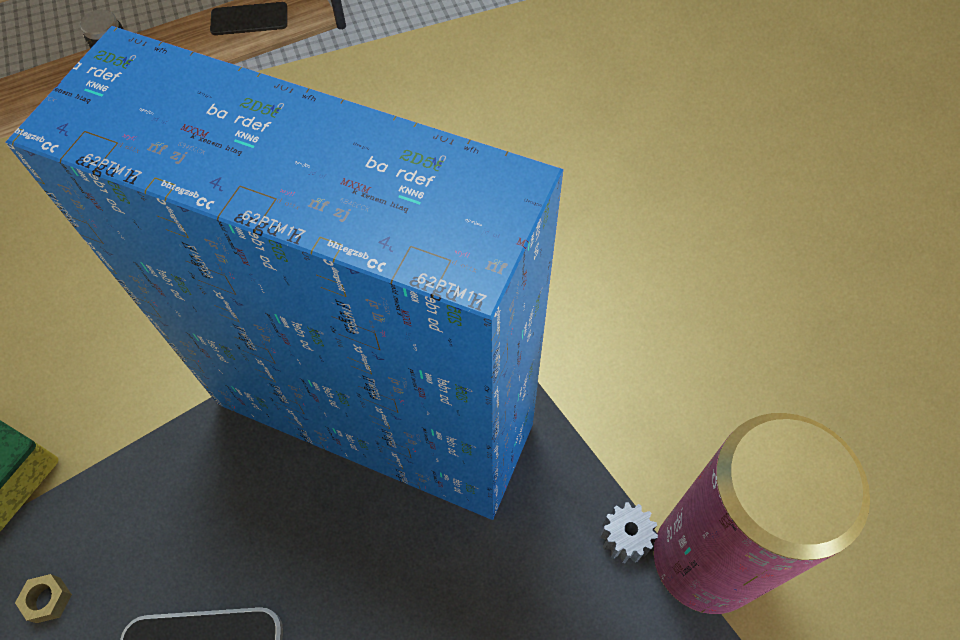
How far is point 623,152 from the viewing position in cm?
51.7

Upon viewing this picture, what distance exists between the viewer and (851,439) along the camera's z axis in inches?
16.55

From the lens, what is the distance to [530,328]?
28.9cm

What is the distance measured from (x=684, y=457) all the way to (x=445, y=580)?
0.141 meters

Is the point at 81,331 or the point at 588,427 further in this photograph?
the point at 81,331

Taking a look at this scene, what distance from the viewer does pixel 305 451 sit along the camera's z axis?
1.384 ft

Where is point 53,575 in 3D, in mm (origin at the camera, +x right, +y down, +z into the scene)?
(-210, 126, 385)

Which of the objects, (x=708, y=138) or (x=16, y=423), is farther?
(x=708, y=138)

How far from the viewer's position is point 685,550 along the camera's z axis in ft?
1.087

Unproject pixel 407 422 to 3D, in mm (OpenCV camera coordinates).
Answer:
(-30, 42, 321)

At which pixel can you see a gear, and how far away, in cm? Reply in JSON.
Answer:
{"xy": [634, 526], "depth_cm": 38.7}

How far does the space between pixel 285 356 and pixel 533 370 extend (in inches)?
4.16

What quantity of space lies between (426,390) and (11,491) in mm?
255

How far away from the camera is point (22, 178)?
0.515 meters

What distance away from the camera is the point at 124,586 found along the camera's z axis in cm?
39.0

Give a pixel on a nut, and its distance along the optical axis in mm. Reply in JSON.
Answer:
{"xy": [33, 593], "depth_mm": 383}

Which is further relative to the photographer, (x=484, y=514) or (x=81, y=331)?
(x=81, y=331)

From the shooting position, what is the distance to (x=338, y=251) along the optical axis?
223 mm

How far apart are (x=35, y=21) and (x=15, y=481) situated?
1.431m
